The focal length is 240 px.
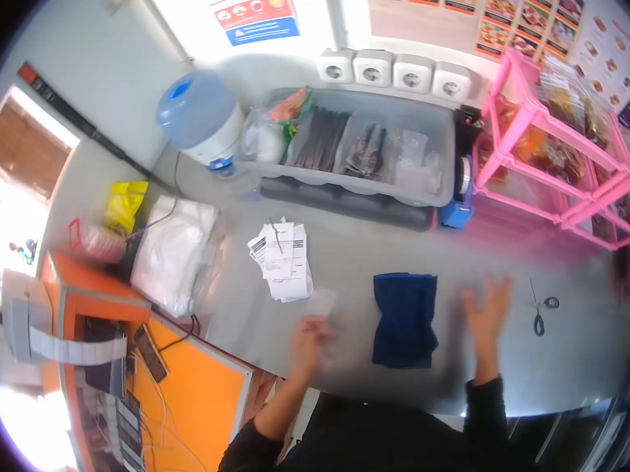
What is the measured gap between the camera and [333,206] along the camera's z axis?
664 mm

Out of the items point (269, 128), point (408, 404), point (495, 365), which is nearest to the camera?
point (495, 365)

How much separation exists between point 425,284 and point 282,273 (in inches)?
11.66

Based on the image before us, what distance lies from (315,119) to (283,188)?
0.701 ft

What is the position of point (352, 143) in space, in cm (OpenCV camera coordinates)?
(9.0, -22.5, 55.5)

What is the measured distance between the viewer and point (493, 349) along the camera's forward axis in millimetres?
304

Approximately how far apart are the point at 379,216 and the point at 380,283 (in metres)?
0.212

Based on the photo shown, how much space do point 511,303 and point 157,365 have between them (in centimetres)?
87.0

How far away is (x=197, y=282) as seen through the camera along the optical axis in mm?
576

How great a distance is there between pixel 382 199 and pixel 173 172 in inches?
28.43

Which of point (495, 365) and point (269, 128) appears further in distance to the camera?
point (269, 128)

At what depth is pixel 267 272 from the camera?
514 mm

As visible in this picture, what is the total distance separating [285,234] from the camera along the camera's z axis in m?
0.537

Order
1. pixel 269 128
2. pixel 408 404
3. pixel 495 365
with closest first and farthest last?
pixel 495 365 < pixel 408 404 < pixel 269 128

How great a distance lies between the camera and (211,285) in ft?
1.936

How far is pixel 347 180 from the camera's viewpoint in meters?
0.520

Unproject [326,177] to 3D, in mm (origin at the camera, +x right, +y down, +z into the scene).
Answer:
(26, -132, 534)

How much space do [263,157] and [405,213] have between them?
0.387m

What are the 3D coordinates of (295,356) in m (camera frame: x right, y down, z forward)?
(-0.035, 0.197, 0.360)

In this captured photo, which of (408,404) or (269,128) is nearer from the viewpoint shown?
(408,404)

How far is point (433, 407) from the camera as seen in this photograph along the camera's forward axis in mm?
414

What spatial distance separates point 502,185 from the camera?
0.482 meters
